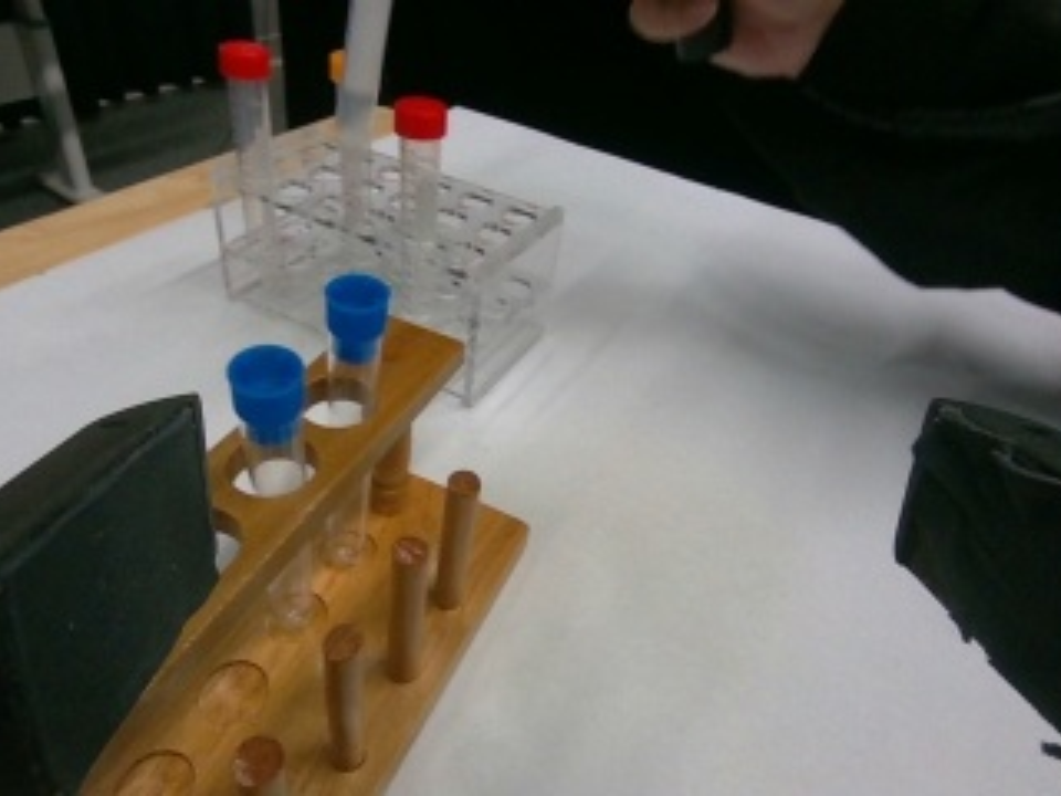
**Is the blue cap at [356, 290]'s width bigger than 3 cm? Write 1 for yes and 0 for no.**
0

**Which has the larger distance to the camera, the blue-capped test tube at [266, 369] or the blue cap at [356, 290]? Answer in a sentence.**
Comparing the blue-capped test tube at [266, 369] with the blue cap at [356, 290], the object at greater depth is the blue cap.

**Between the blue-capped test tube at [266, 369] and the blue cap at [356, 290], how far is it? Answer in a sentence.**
The direct distance between the blue cap at [356, 290] and the blue-capped test tube at [266, 369] works out to 3.8 cm.

